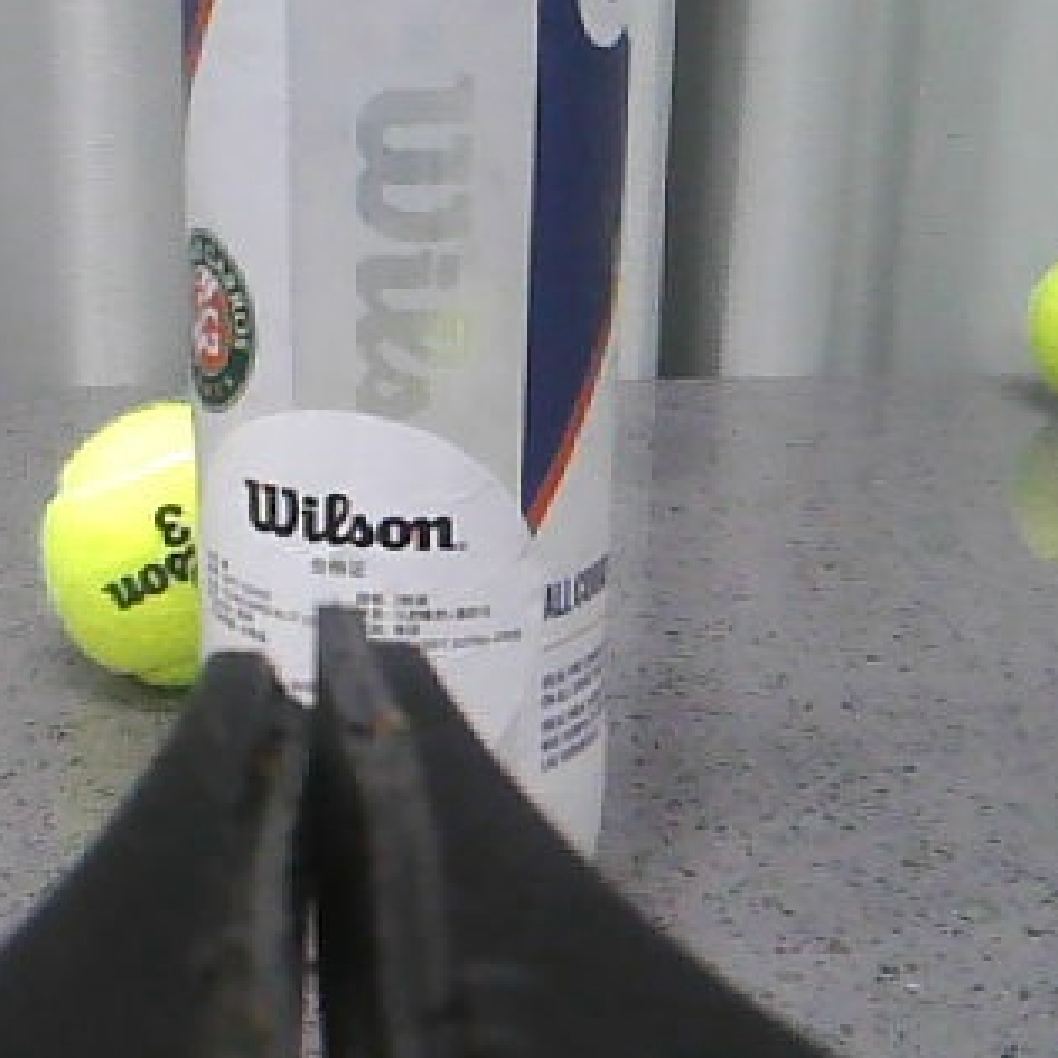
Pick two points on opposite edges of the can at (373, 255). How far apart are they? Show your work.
Physical span: about 6.9 cm
Endpoints: (191, 248), (617, 266)
Span in the image = sqrt((617 - 191)^2 + (266 - 248)^2) = 426 px
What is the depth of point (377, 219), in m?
0.248
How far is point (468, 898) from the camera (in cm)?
8.2
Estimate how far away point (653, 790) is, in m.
0.352
